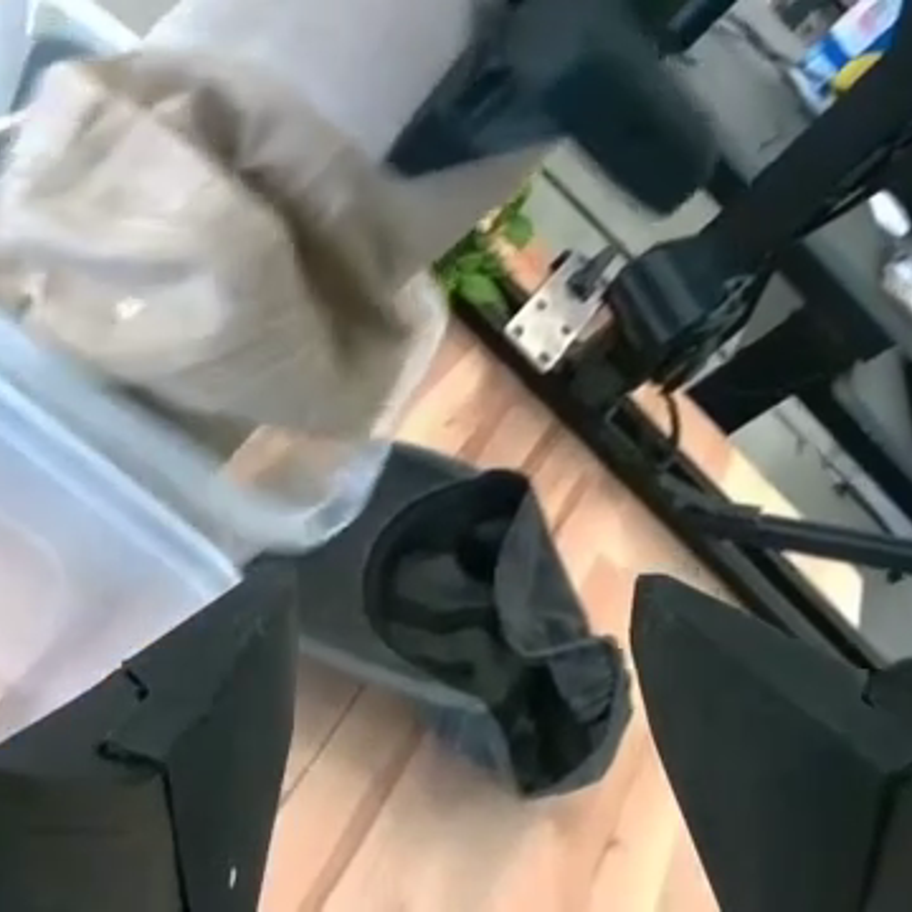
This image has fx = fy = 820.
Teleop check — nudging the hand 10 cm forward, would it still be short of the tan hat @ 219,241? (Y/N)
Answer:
Y
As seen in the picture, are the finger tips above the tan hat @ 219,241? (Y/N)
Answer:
N
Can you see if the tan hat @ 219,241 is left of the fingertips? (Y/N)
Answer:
Y
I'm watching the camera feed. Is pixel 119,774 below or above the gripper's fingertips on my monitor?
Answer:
below
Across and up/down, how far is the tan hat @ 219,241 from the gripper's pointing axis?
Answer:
left 7.8 cm and up 2.9 cm
